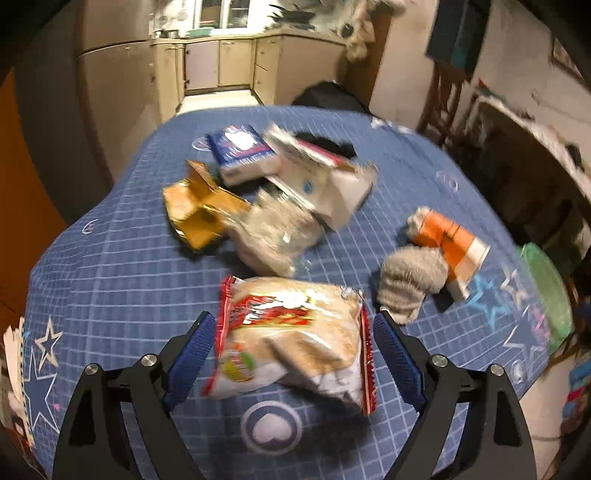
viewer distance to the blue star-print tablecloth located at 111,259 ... 16.9cm
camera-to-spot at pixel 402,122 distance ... 141.8cm
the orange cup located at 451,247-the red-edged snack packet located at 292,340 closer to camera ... The red-edged snack packet
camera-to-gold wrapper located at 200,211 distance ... 17.0cm
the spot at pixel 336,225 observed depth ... 18.1cm
